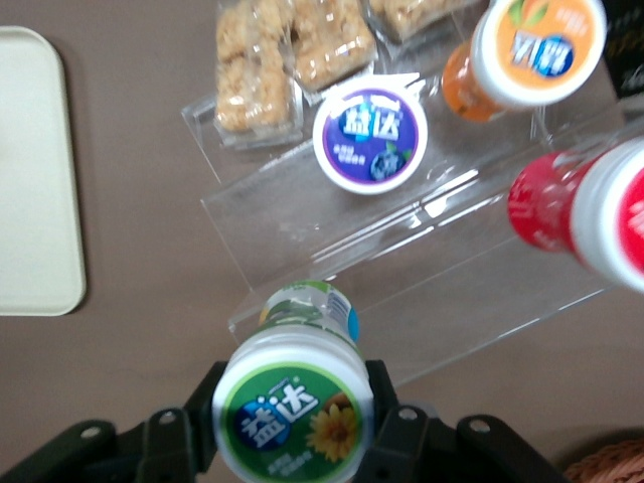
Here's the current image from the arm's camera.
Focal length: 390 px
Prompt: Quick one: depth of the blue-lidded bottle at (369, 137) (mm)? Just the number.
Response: 182

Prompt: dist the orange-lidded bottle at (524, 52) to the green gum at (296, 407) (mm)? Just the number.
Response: 177

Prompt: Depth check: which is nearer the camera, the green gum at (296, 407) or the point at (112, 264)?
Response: green gum at (296, 407)

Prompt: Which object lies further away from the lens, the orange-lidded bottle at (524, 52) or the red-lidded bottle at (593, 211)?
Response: orange-lidded bottle

